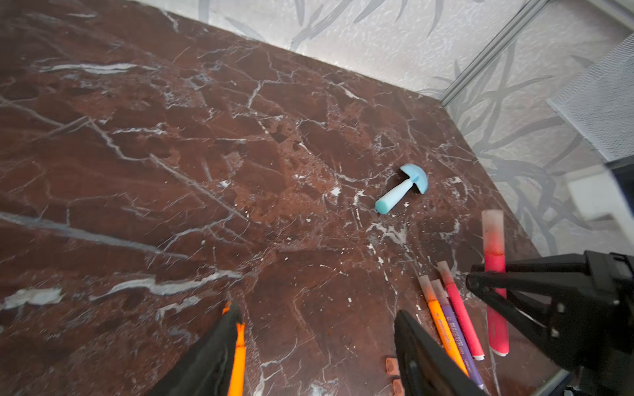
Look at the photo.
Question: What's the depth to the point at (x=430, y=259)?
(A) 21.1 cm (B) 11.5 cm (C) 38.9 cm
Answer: (C) 38.9 cm

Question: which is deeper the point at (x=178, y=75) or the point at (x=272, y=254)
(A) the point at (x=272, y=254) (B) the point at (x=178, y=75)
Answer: (B) the point at (x=178, y=75)

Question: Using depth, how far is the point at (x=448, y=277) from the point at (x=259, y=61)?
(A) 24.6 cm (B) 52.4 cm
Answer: (B) 52.4 cm

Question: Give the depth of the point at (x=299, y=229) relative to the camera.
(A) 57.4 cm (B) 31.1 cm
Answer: (B) 31.1 cm

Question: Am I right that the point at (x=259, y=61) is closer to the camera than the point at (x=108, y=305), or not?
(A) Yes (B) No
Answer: (B) No

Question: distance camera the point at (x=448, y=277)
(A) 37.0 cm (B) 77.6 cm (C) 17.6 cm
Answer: (A) 37.0 cm

